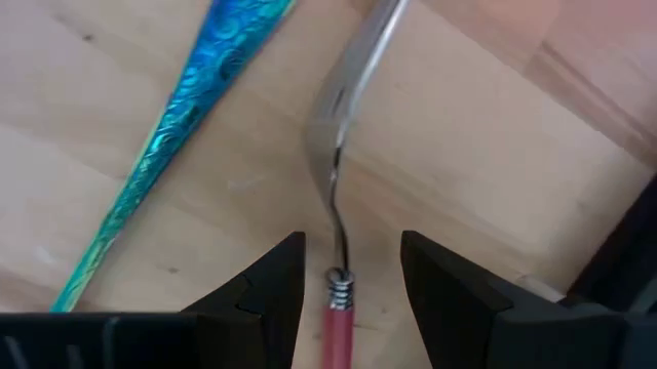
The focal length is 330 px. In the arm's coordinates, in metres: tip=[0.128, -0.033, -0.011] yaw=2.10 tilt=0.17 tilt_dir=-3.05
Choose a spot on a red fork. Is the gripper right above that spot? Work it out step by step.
Red fork: at (339, 326)
Spot straight below the gripper: (357, 241)
Gap right in the image ≈ -0.006 m
Gap up in the image ≈ -0.029 m
Image right, in the arm's axes = (cos(yaw), sin(yaw)) = (cos(2.10), sin(2.10)) = (-0.505, 0.863)
Image up, in the arm's axes = (-sin(yaw), cos(yaw)) = (-0.863, -0.505)
Move = gap right × image right + gap up × image up = -0.006 × (-0.505, 0.863) + (-0.029) × (-0.863, -0.505) = (0.028, 0.009) m
Target = tip + move = (0.128, -0.033) + (0.028, 0.009) = (0.156, -0.024) m
Length of the move = √(0.028² + 0.009²) = 0.029 m
Lined up (within 0.02 m)? 0.029 ≥ 0.02, so no
